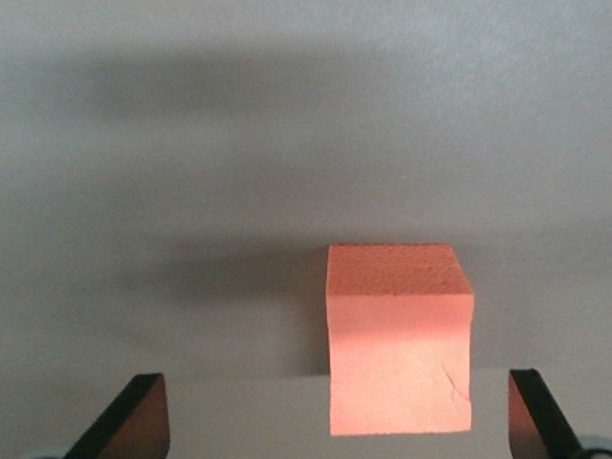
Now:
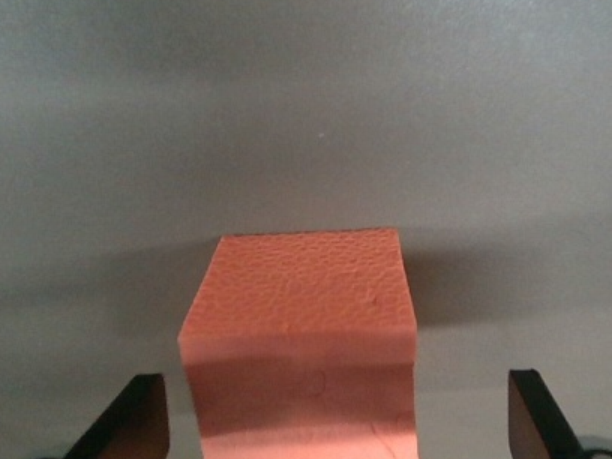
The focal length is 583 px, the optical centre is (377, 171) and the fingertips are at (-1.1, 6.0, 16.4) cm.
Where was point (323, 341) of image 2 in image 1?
[414, 302]
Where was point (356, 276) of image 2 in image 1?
[429, 269]
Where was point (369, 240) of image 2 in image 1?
[433, 250]
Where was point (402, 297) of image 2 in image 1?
[462, 281]
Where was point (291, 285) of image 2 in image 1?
[388, 273]
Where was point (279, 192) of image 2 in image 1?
[371, 215]
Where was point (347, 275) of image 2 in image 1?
[423, 268]
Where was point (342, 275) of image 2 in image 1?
[420, 268]
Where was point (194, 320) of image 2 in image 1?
[331, 286]
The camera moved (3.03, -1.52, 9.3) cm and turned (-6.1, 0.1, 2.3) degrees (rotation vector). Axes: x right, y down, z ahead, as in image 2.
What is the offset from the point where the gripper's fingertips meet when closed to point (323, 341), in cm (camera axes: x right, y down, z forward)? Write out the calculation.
In image 1: (414, 302)
Lens distortion: small
Without the rotation = (414, 302) rotated by (6.1, -0.1, -2.3) degrees = (416, 237)
Shift in y = 237 - 341 = -104 px
Pixels from centre = 237 - 171 = 66 px
Depth = (focal length * move down - pixels from centre * move ahead) / shift = (583 * (-1.52) - 66 * 9.3) / (-104) = (-886.16 - 613.8) / (-104) = -1499.96 / (-104) = 14.4 cm
Right of the camera = (x - centre x) * depth / focal length = (323 - 377) * 14.4 / 583 = -1.3 cm
Down from the camera = (y - centre y) * depth / focal length = (341 - 171) * 14.4 / 583 = 4.2 cm
From the fingertips = (right, down, depth) - fingertips = (-1.3, 4.2, 14.4) - (-1.1, 6.0, 16.4) = (-0.2, -1.8, -2.0) cm
Between the fingers? no
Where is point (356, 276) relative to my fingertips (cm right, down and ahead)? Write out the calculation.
In image 1: (429, 269)
Lens distortion: small
Without the rotation = (429, 269) rotated by (6.1, -0.1, -2.3) degrees = (430, 204)
Shift in x = 430 - 356 = 74 px
Pixels from centre = 430 - 377 = 53 px
Depth = (focal length * move right - pixels from centre * move ahead) / shift = (583 * 3.03 - 53 * 9.3) / 74 = (1766.49 - 492.9) / 74 = 1273.59 / 74 = 17.2 cm
Right of the camera = (x - centre x) * depth / focal length = (356 - 377) * 17.2 / 583 = -0.6 cm
Down from the camera = (y - centre y) * depth / focal length = (276 - 171) * 17.2 / 583 = 3.1 cm
From the fingertips = (right, down, depth) - fingertips = (-0.6, 3.1, 17.2) - (-1.1, 6.0, 16.4) = (0.5, -2.9, 0.8) cm
Between the fingers? no
